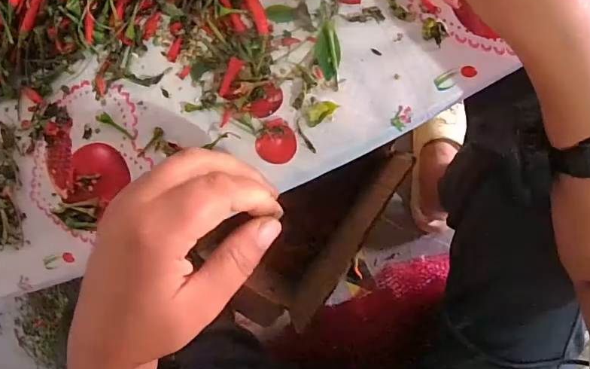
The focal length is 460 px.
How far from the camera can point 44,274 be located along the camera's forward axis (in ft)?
0.982

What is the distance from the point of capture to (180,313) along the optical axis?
205 mm

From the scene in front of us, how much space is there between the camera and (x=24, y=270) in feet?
0.981

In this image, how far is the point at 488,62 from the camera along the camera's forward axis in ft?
0.881

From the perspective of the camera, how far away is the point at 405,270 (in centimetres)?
58.4

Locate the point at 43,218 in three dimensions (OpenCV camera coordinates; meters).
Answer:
(-0.179, 0.031, 0.297)

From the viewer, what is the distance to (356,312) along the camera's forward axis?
54.4 cm

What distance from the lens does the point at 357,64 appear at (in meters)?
0.277

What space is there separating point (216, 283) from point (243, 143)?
0.330 ft

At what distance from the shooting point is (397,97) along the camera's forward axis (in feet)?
0.902

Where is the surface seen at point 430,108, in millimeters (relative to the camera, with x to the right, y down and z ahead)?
(84, -45, 274)

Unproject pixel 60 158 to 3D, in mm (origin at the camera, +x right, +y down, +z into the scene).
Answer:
(-165, -13, 297)

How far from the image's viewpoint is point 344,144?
27.8 centimetres
